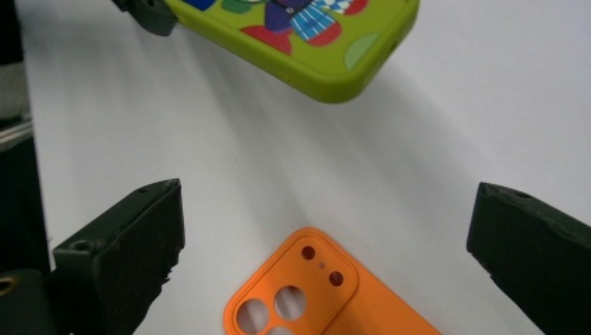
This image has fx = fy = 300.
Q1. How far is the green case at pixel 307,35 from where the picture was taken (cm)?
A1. Roughly 12.8 centimetres.

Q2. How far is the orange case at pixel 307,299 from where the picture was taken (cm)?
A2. Roughly 15.8 centimetres.

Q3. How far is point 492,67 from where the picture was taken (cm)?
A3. Roughly 23.7 centimetres.

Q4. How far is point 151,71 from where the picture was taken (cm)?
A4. Roughly 26.8 centimetres.

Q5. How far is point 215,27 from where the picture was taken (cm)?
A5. Roughly 13.7 centimetres.

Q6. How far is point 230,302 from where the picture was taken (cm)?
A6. Roughly 16.0 centimetres.

